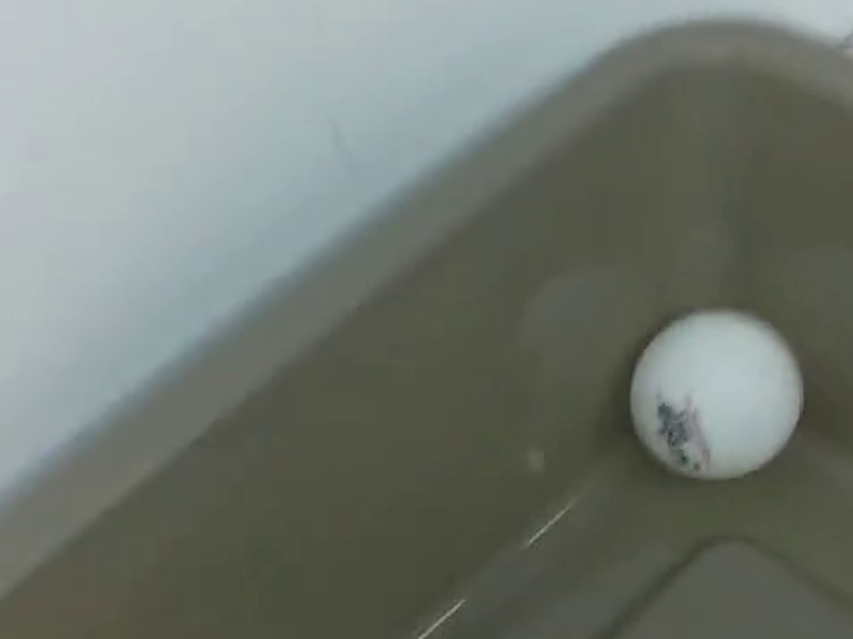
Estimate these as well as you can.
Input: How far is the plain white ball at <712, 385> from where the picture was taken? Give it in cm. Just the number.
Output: 37.7
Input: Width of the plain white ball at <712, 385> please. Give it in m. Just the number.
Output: 0.040
